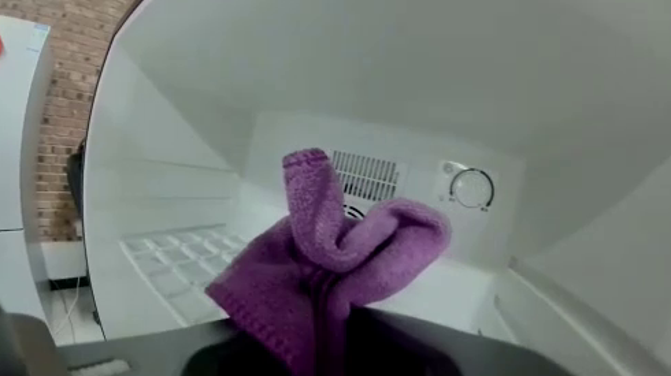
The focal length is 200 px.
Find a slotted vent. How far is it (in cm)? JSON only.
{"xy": [366, 178], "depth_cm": 20.8}
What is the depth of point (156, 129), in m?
0.173
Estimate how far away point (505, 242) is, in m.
0.152
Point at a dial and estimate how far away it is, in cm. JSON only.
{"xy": [473, 188], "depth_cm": 16.5}
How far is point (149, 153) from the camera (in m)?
0.173
